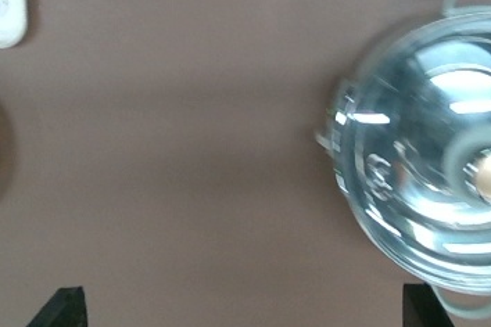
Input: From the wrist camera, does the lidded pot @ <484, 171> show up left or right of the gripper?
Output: Right, I think.
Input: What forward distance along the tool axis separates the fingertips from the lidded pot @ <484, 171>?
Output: 256mm from the fingertips.
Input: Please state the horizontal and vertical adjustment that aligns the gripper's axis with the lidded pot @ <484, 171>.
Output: Go 174mm right and 27mm down.
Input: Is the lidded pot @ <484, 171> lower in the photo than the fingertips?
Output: No.
